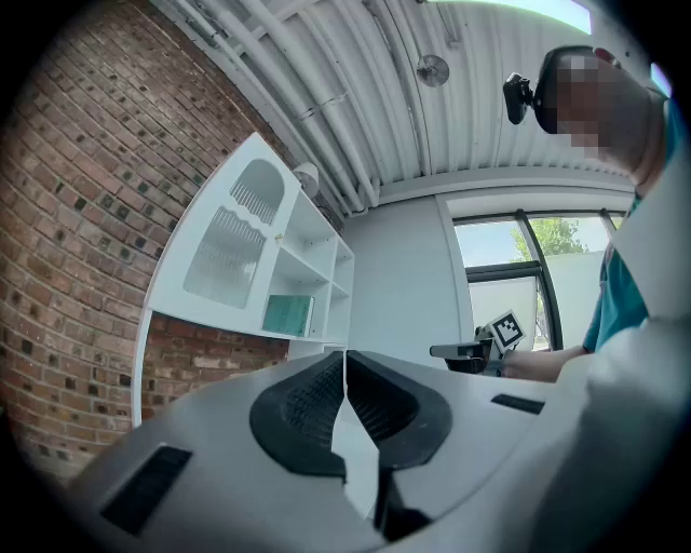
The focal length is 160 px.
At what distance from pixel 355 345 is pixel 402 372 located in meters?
1.330

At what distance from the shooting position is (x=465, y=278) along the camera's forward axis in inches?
44.07

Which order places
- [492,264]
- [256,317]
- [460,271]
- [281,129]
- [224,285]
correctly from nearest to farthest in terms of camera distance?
[224,285]
[256,317]
[281,129]
[460,271]
[492,264]

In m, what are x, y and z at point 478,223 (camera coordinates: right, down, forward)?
(1.561, -0.597, 1.532)

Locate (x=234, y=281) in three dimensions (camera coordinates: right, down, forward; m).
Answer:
(-0.298, 0.019, 0.396)

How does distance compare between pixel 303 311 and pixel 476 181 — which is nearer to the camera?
pixel 303 311

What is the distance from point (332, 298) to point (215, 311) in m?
0.867

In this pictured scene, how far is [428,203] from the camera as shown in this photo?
154.1 cm

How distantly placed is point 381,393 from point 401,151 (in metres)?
1.858

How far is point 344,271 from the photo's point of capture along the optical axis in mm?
1209

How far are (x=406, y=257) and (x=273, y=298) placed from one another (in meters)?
1.159

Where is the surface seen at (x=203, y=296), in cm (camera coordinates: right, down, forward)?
(-33.1, 5.2, 31.2)

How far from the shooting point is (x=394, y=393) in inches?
2.51

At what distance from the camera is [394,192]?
161.5 cm

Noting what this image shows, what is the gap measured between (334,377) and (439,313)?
128.0cm

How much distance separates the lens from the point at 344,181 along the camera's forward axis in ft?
4.184

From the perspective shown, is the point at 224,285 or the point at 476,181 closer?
the point at 224,285

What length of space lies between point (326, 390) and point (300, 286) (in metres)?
0.897

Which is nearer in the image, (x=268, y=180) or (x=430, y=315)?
(x=268, y=180)

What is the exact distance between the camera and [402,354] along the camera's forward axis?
1112mm

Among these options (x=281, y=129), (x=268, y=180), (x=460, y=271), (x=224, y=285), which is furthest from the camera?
(x=460, y=271)

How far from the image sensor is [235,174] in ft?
1.274

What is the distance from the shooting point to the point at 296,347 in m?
0.825
